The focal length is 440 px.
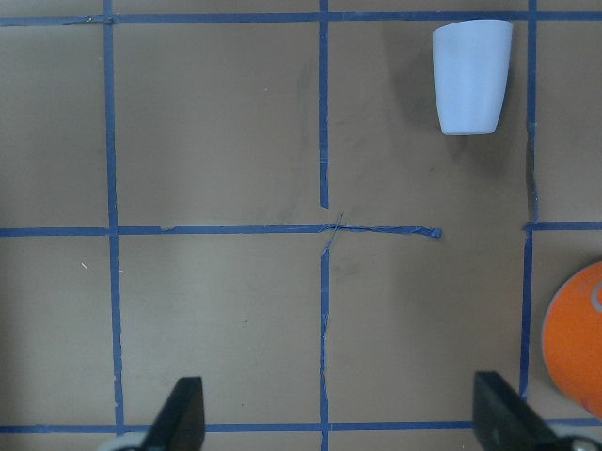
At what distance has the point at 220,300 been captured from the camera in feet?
1.675

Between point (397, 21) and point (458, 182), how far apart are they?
0.639 ft

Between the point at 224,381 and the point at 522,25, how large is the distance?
534 millimetres

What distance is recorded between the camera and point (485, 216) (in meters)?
0.505

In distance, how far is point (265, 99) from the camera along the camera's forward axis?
1.616 feet

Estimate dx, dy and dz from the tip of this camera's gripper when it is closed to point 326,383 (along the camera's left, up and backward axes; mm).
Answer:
(-17, -130, -360)

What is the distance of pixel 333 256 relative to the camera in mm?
508

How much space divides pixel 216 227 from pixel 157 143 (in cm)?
11.7

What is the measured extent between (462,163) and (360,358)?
257mm

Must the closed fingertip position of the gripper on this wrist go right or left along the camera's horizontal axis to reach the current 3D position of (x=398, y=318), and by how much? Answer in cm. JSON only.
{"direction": "right", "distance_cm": 10.1}

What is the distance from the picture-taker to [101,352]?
51.5 centimetres

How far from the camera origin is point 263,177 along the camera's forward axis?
50.0cm

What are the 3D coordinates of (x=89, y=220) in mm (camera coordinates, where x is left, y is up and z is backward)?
(245, 7, -502)

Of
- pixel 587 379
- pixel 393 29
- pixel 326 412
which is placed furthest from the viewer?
pixel 326 412

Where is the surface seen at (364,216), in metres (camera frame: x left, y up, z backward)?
(-0.072, 0.012, -0.504)

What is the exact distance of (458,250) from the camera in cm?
50.8

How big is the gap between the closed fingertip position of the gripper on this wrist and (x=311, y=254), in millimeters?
348

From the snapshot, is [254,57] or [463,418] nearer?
[254,57]

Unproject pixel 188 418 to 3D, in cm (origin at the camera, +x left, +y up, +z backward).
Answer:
(3.3, -5.6, -12.8)

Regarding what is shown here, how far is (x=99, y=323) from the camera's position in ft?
1.679

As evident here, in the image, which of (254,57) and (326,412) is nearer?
(254,57)

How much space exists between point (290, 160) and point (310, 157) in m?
0.024

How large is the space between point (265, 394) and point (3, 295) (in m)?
0.329

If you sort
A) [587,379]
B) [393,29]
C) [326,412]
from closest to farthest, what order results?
[587,379] < [393,29] < [326,412]

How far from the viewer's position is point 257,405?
52.1 cm

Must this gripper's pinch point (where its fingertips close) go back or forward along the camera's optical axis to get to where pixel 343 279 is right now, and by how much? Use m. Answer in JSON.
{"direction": "forward", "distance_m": 0.349}
